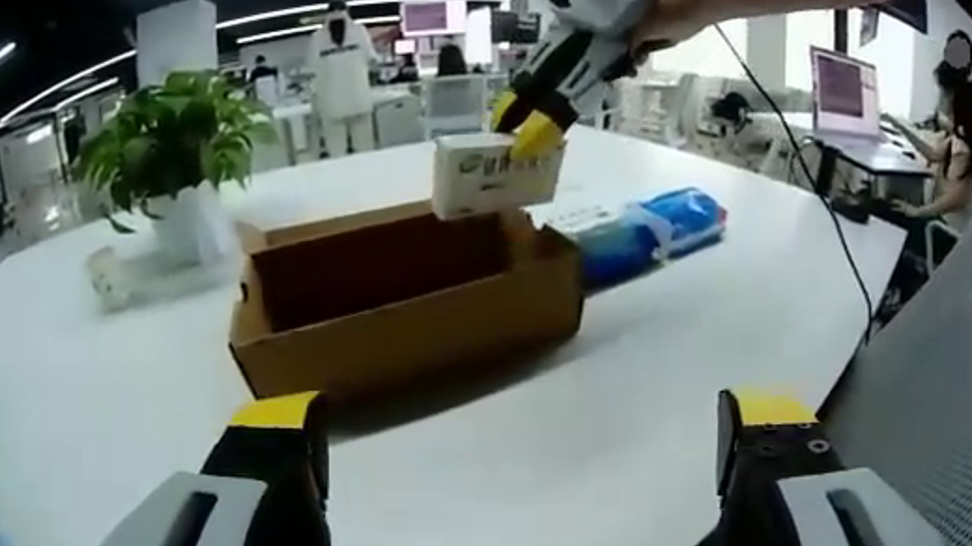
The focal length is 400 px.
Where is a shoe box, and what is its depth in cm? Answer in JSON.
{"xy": [408, 307], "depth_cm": 26.7}
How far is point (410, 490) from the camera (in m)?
0.213
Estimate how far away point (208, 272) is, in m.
0.465
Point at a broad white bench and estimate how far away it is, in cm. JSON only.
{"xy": [520, 447], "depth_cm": 24.9}
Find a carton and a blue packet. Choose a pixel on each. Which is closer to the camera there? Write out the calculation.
Carton: pixel (494, 174), depth ≈ 31.8 cm
Blue packet: pixel (660, 227), depth ≈ 48.2 cm
Compare the depths: 31.8 < 48.2
Closer: carton
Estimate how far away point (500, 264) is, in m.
0.474
